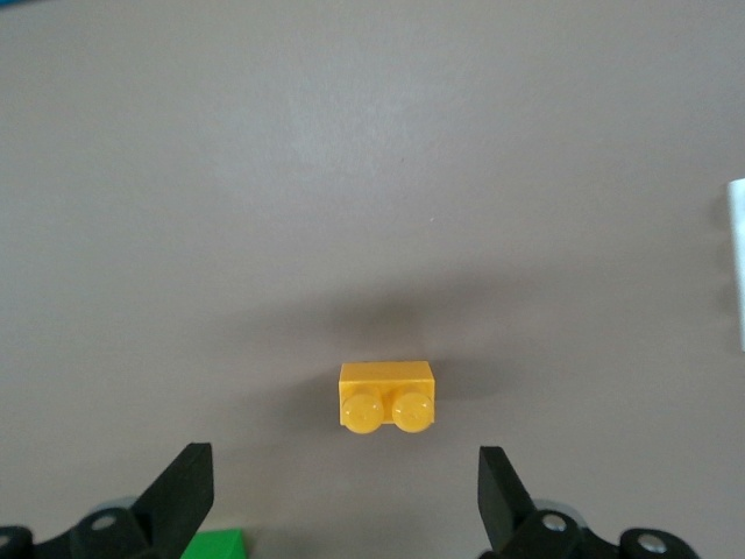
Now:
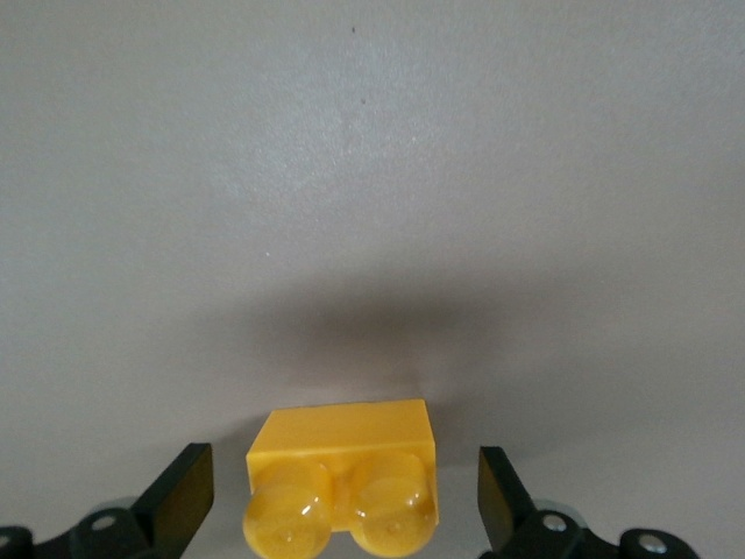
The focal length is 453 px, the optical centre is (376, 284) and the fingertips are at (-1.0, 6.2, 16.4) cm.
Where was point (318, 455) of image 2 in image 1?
[374, 383]
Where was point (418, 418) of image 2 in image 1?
[425, 370]
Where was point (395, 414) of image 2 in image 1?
[410, 367]
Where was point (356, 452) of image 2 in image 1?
[393, 383]
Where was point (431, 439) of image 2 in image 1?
[433, 379]
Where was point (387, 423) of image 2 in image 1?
[408, 371]
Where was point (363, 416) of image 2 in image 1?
[395, 368]
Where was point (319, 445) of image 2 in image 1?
[374, 379]
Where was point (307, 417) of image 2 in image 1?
[363, 366]
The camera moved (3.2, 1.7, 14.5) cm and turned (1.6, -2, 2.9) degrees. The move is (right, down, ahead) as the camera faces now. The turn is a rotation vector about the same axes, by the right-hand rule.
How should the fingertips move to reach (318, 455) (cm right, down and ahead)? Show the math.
Same point in image 1: (374, 383)
Lens distortion: small
Corrected for the turn = (374, 383) rotated by (-1.6, 2, -2.9) degrees = (395, 396)
Parallax in x = 395 - 318 = 77 px
Pixels from centre = 395 - 376 = 19 px
Depth = (focal length · move right - pixels from centre · move ahead) / parallax = (453 · 3.2 - 19 · 14.5) / 77 = (1449.6 - 275.5) / 77 = 1174.1 / 77 = 15.2 cm
Right of the camera = (x - centre x) · depth / focal length = (318 - 376) · 15.2 / 453 = -1.9 cm
Down from the camera = (y - centre y) · depth / focal length = (455 - 284) · 15.2 / 453 = 5.7 cm
Offset = (right, down, depth) - fingertips = (-1.9, 5.7, 15.2) - (-1.0, 6.2, 16.4) = (-0.9, -0.5, -1.2) cm
If I closed now, would that point be between the fingertips? yes
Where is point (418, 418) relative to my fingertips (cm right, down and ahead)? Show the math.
Same point in image 1: (425, 370)
Lens distortion: small
Corrected for the turn = (425, 370) rotated by (-1.6, 2, -2.9) degrees = (446, 381)
Parallax in y = 381 - 418 = -37 px
Pixels from centre = 381 - 284 = 97 px
Depth = (focal length · move down - pixels from centre · move ahead) / parallax = (453 · 1.7 - 97 · 14.5) / (-37) = (770.1 - 1406.5) / (-37) = -636.4 / (-37) = 17.2 cm
Right of the camera = (x - centre x) · depth / focal length = (418 - 376) · 17.2 / 453 = 1.6 cm
Down from the camera = (y - centre y) · depth / focal length = (418 - 284) · 17.2 / 453 = 5.1 cm
Offset = (right, down, depth) - fingertips = (1.6, 5.1, 17.2) - (-1.0, 6.2, 16.4) = (2.6, -1.1, 0.8) cm
If I closed now, would that point be between the fingertips? maybe
